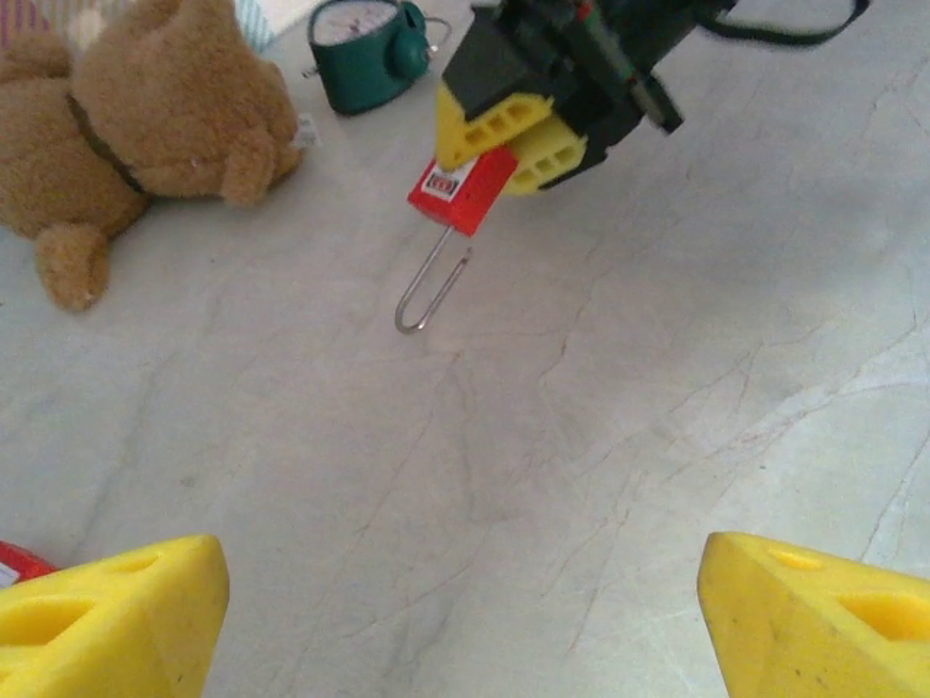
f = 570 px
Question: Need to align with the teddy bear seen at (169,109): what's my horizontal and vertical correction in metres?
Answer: left by 0.180; up by 0.053

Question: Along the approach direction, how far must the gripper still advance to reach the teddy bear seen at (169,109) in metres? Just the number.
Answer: 0.317

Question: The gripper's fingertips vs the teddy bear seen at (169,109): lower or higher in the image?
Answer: lower

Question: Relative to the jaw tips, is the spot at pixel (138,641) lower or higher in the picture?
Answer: lower

